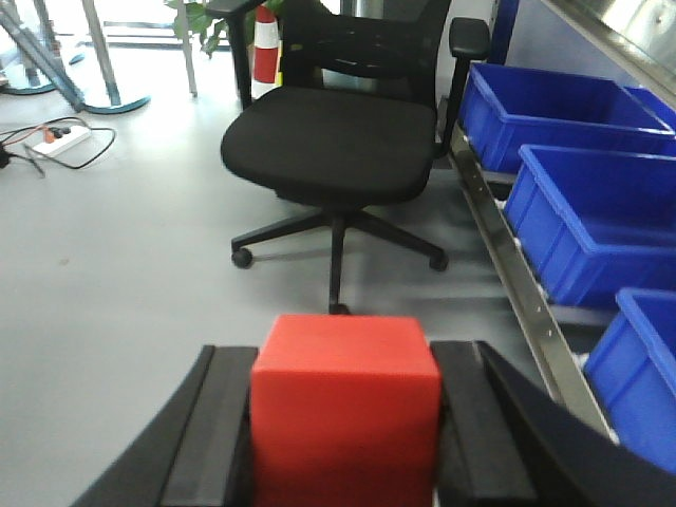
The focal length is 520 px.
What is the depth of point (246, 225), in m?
1.65
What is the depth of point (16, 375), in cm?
117.4
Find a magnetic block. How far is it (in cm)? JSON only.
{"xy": [345, 388], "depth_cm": 8.9}
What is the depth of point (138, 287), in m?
1.41
